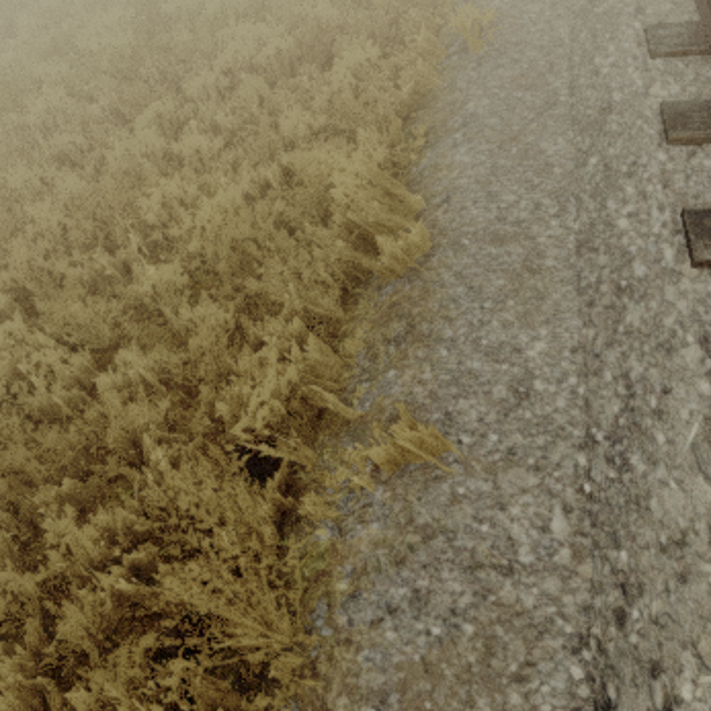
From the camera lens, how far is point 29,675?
11.1 feet

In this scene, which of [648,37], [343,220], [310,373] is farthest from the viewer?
[648,37]

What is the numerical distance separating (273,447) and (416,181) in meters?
2.58

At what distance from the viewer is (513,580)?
313 cm

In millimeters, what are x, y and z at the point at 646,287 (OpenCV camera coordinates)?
(1613, -395, 4007)

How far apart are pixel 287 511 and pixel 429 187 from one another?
278 centimetres

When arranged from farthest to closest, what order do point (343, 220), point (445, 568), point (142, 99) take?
point (142, 99)
point (343, 220)
point (445, 568)

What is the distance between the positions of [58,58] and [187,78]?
9.16 ft

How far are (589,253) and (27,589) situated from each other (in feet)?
12.9

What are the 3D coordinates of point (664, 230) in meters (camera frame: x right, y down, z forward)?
(1.82, -0.77, 4.25)

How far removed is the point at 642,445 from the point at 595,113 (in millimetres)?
3012

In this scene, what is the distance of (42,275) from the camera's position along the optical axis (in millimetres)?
5851

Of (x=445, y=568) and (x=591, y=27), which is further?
(x=591, y=27)

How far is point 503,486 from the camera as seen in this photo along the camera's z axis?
3.43 metres

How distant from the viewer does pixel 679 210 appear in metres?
4.35

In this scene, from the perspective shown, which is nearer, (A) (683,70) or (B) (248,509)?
(B) (248,509)

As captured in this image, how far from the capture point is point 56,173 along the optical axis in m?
6.36

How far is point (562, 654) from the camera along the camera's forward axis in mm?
2923

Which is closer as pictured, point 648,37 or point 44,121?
point 648,37

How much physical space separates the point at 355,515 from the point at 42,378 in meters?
2.66

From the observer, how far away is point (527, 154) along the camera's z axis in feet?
17.1

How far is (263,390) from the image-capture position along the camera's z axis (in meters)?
3.95

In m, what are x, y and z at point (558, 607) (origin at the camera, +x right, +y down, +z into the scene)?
(0.85, 1.08, 3.04)
